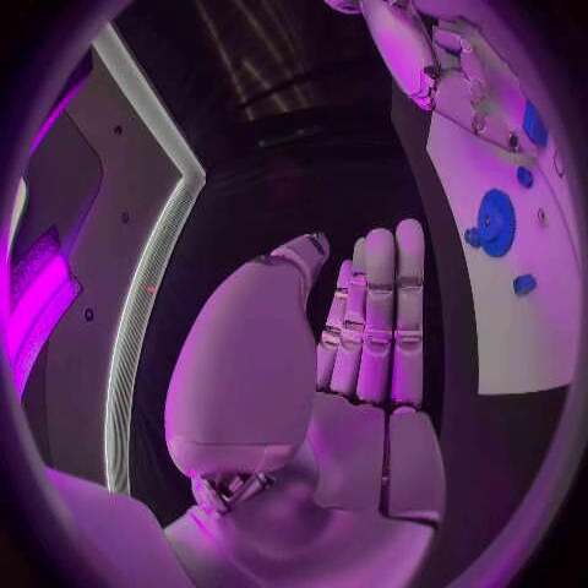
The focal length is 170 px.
(1) Say whether the spot at pixel 229,266 is located less than 1000 mm from the camera that shot this. Write 1 for yes and 0 for no.
Solution: 1
(2) What is the depth value of the spot at pixel 244,243?
Solution: 861 mm
(3) How far is the spot at pixel 272,178 from where the picture was taken?
Solution: 985 mm
